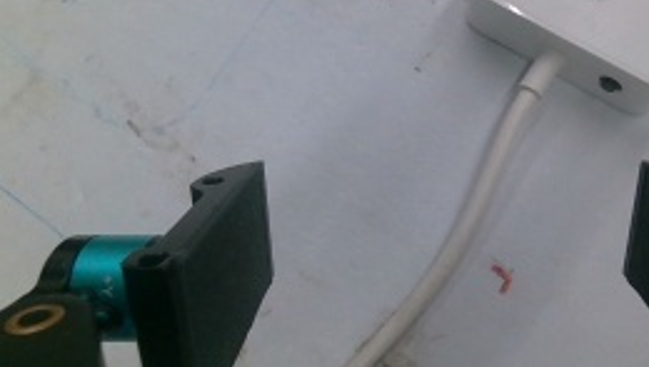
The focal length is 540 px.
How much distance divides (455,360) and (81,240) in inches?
5.74

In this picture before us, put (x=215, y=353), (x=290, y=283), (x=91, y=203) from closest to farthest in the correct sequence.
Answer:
(x=215, y=353) < (x=290, y=283) < (x=91, y=203)

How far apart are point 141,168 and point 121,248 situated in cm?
16.5

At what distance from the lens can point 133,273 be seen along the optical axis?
0.076 m

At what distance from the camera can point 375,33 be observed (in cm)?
23.3

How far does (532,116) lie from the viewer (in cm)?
20.8

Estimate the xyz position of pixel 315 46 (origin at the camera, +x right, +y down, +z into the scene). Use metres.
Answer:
(-0.003, -0.060, 0.239)

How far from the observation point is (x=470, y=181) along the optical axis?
209 millimetres

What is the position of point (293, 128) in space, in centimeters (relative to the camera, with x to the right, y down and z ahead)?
(-1.2, -2.3, 23.2)

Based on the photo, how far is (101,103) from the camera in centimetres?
25.9

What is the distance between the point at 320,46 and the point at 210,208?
0.529 feet

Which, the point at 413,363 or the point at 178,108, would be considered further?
the point at 178,108

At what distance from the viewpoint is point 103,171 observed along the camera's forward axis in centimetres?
25.0

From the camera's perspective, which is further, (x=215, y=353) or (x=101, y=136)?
(x=101, y=136)

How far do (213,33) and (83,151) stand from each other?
77 millimetres

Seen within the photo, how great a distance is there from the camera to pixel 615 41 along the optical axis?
178 millimetres

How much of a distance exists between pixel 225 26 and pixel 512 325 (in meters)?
0.178

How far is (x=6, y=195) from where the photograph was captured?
0.851 ft

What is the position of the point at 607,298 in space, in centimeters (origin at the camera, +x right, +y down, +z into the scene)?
(10.4, 4.2, 18.5)

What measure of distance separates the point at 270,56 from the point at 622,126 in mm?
150

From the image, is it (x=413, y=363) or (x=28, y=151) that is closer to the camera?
(x=413, y=363)

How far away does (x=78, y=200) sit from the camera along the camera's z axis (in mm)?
250

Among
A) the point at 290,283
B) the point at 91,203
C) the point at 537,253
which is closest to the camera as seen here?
the point at 537,253
